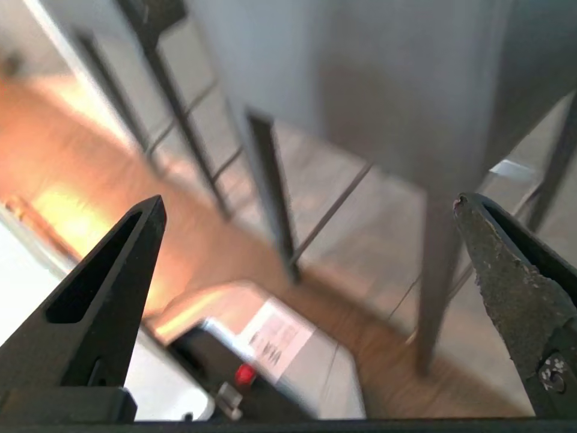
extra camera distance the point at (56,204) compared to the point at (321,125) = 939 millimetres
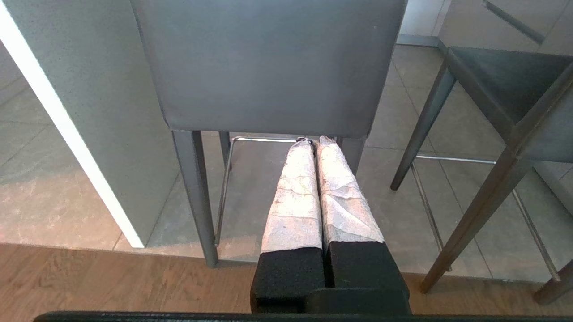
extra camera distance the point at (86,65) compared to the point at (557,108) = 151 millimetres
